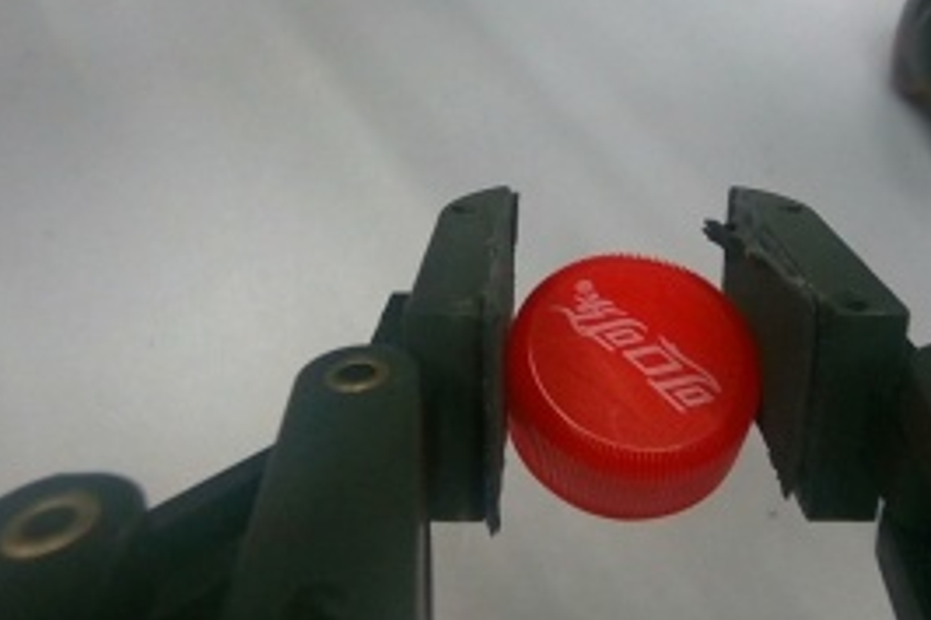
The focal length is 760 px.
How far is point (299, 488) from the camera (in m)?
0.057
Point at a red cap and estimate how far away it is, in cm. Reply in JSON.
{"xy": [635, 383], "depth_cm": 8.2}
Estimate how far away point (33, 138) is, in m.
0.187
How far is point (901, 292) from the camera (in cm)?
15.5
